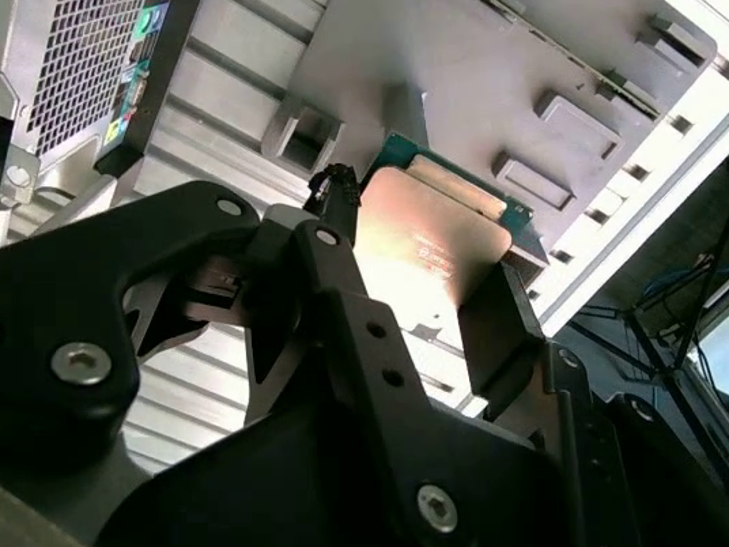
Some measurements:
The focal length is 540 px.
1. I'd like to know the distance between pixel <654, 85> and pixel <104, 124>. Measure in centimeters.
33.1 cm
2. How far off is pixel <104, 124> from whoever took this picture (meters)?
0.306 m
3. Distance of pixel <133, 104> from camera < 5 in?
no
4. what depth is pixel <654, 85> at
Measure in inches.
13.0 in
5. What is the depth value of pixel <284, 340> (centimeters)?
10.8 cm
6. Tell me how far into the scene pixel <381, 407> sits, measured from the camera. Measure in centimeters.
7.4 cm
